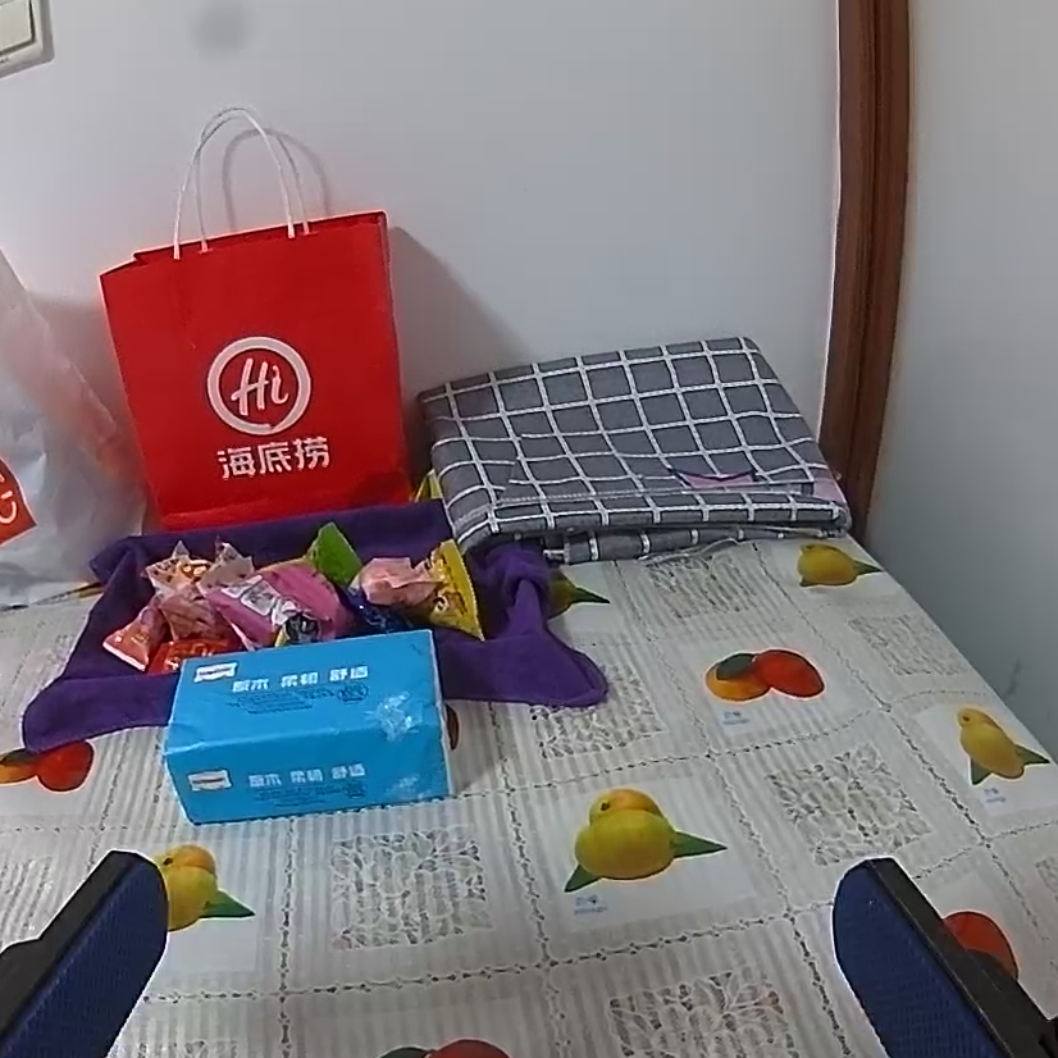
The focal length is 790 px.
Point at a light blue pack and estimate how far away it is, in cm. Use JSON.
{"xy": [318, 725], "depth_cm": 40.5}
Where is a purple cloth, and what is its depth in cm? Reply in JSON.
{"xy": [524, 667], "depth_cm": 49.5}
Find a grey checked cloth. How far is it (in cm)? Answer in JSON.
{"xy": [630, 454], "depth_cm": 67.7}
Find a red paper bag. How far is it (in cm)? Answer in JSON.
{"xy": [254, 343], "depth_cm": 56.7}
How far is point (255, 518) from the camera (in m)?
0.66
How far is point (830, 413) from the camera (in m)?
0.80
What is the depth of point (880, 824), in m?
0.39
